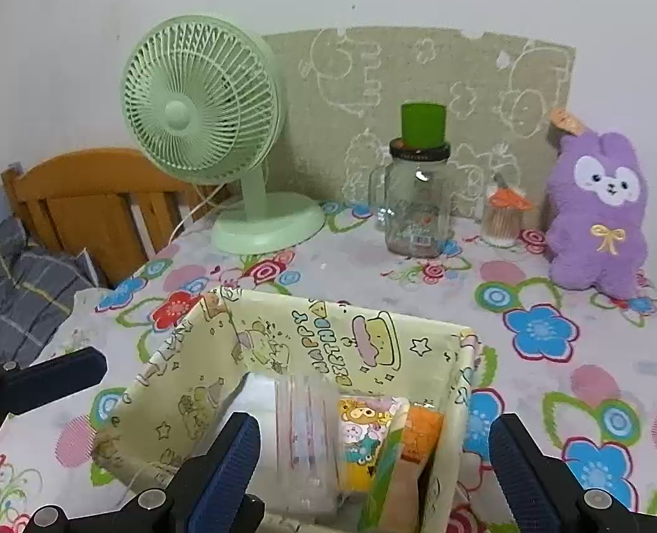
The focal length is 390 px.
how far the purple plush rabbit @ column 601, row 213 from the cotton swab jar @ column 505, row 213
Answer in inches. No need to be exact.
around 5 in
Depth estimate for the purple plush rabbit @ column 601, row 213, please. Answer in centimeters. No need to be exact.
around 37 cm
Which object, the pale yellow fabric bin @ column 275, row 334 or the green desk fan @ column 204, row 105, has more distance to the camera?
the green desk fan
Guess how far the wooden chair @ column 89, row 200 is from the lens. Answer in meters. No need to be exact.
around 0.85 m
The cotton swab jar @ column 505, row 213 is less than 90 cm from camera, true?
yes
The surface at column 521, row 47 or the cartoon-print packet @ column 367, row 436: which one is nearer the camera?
the cartoon-print packet @ column 367, row 436
